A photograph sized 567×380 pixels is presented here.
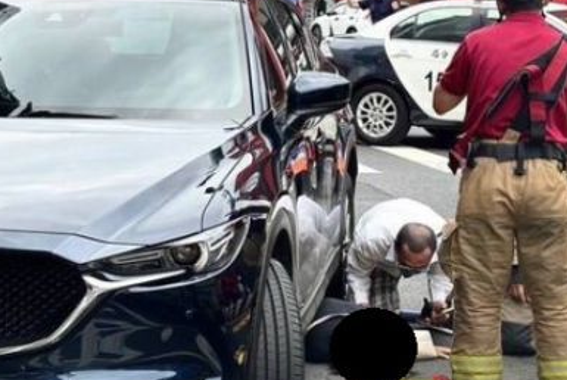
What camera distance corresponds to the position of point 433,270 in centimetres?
711

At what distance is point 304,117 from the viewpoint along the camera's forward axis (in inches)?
216

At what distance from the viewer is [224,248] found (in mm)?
4148

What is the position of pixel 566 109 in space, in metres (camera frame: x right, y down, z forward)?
(0.99, -0.28, 5.26)

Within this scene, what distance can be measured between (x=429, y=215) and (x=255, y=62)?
1.75 metres

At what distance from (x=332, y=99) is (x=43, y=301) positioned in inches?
69.0

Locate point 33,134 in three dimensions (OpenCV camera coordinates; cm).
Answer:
(-82, -18, 482)

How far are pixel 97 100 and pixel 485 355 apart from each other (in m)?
1.64

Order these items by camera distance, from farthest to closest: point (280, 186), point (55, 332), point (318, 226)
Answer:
point (318, 226), point (280, 186), point (55, 332)

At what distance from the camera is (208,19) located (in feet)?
18.5

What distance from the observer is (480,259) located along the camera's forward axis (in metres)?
5.26

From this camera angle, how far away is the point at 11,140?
4.72 m

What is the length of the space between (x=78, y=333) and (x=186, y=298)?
1.03 feet

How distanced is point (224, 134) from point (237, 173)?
366 millimetres

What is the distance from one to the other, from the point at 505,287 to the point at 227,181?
1.35m

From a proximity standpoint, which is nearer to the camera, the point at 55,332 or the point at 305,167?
the point at 55,332

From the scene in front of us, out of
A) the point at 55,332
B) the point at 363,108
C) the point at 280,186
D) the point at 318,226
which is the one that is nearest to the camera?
the point at 55,332

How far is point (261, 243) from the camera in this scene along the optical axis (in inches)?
174

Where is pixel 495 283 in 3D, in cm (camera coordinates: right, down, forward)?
(74, 33, 527)

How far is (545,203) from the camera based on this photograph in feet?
16.9

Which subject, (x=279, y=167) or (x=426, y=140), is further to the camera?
(x=426, y=140)

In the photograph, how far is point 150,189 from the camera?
13.9 feet
